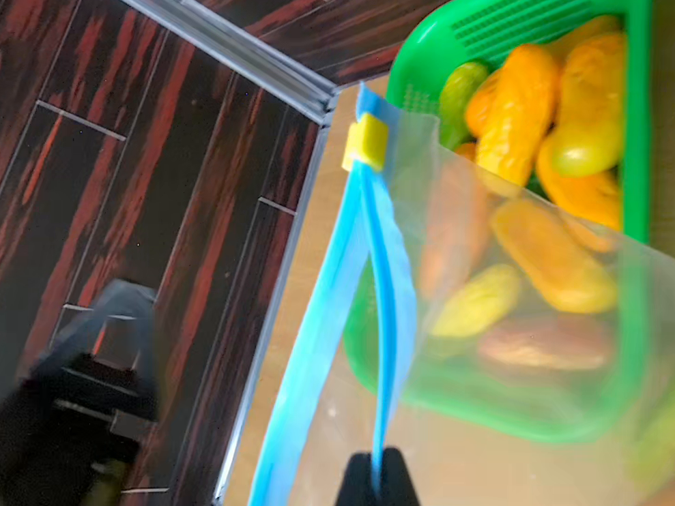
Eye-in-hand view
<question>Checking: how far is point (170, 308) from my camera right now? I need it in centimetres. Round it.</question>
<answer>Approx. 75 centimetres.</answer>
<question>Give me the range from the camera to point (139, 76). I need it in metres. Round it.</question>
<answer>Approx. 0.68 metres.</answer>
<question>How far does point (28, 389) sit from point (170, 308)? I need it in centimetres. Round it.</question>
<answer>Approx. 54 centimetres.</answer>
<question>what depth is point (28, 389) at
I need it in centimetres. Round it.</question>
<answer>Approx. 22 centimetres.</answer>
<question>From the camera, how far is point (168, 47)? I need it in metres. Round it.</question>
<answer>Approx. 0.70 metres.</answer>
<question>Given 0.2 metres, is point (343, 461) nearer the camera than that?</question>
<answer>No.</answer>
